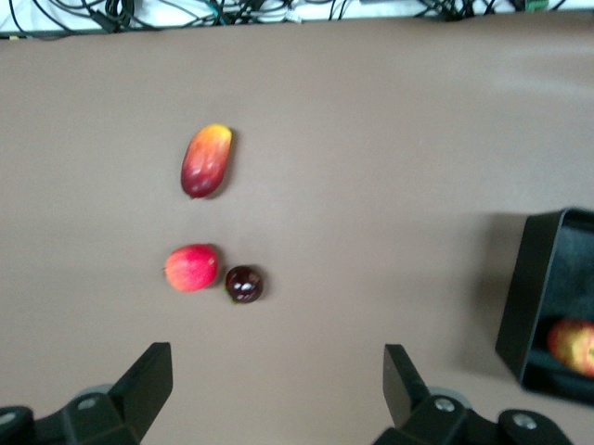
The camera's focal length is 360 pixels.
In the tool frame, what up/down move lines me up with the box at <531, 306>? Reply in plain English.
The up/down move of the end effector in its own frame that lines it up with the box at <531, 306> is 68mm down.
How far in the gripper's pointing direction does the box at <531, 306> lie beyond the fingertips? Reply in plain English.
For the fingertips to be even with the box at <531, 306>, the arm must advance 296mm.
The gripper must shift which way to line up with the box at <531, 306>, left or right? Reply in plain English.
The box at <531, 306> lies to the gripper's right.
